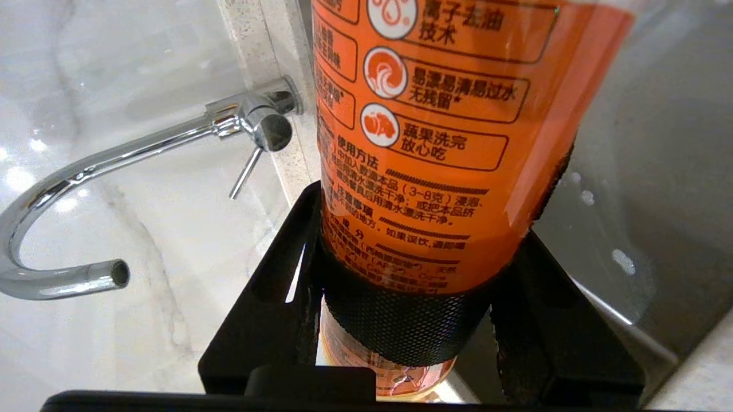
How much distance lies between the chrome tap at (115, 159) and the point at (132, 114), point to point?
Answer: 7.5 cm
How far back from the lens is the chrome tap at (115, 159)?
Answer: 39.1 cm
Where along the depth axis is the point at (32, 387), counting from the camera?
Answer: 57.3 cm
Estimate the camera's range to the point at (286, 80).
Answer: 45.9 cm
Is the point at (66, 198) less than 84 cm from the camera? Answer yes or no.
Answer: yes
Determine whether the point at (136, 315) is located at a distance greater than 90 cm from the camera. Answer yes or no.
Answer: no
